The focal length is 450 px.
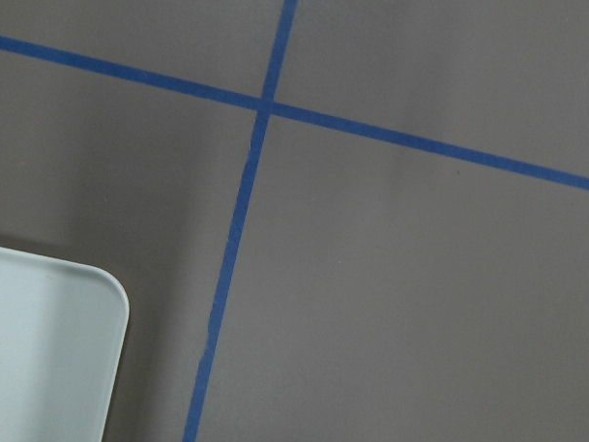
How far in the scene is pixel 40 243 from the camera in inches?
13.26

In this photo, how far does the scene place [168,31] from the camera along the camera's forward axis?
335 mm

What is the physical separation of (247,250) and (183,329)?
7.9cm

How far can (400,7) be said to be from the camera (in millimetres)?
342

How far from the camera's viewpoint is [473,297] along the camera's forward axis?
35.5 cm

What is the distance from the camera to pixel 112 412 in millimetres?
345

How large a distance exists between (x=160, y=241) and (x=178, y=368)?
9.9 centimetres

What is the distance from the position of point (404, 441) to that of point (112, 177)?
309mm

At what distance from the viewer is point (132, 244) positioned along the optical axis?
0.340m

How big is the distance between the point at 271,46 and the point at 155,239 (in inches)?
6.72

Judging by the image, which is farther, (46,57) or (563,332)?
(563,332)

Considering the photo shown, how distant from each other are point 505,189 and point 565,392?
17.5 cm

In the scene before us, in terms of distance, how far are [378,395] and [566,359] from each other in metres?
0.157

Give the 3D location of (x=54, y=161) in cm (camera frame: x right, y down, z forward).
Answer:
(-18.0, -4.5, 33.5)

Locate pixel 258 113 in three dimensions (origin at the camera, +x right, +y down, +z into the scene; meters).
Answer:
(-0.027, -0.082, 0.341)

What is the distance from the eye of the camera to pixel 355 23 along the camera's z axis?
13.42 inches

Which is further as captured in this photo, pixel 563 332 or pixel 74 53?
pixel 563 332

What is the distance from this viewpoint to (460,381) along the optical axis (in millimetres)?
357

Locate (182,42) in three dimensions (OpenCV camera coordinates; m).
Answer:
(-0.084, -0.134, 0.335)

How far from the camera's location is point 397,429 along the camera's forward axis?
0.356m
